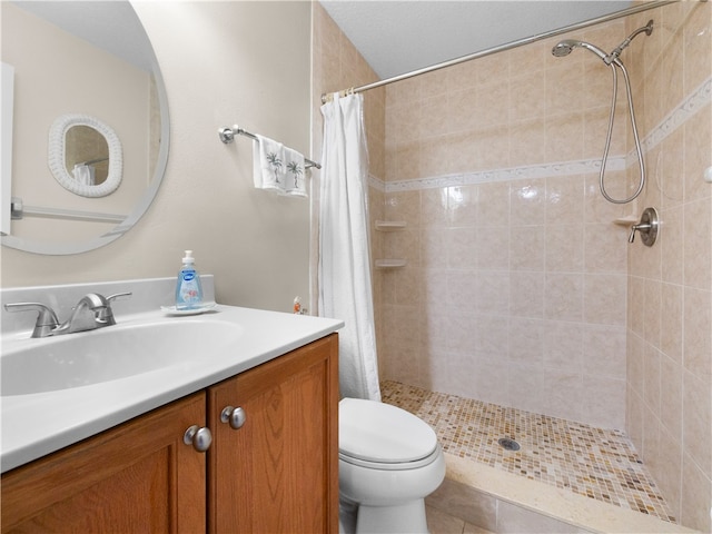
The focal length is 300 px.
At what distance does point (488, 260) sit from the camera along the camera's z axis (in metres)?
1.96

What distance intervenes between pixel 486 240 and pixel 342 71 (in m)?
1.34

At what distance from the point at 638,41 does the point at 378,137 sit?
1424 millimetres

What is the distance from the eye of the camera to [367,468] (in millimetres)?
916

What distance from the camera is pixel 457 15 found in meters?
1.62

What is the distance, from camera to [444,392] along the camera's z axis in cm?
211

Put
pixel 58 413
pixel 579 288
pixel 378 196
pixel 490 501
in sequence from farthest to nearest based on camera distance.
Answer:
pixel 378 196
pixel 579 288
pixel 490 501
pixel 58 413

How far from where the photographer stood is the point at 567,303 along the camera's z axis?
178 centimetres

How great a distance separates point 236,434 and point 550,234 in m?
1.94

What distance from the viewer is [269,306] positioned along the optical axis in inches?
50.2

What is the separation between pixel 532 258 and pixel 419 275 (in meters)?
0.70

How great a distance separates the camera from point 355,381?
1425mm

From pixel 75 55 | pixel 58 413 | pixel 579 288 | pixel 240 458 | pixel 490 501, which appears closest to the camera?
pixel 58 413

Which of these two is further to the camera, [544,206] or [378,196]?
[378,196]

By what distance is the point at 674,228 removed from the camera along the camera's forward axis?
1.15 metres

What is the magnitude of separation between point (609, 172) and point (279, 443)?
207 centimetres

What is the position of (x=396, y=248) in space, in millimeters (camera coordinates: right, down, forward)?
(301, -136, 2258)

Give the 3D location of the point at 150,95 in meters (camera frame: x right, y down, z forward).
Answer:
(-0.59, -0.50, 0.88)

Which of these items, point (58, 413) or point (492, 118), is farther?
point (492, 118)

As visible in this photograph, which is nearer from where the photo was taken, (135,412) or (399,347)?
(135,412)

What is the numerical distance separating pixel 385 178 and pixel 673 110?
1.50 meters

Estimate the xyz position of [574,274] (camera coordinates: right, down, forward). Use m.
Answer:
(1.26, 0.04, 1.76)

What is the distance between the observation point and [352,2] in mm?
1551
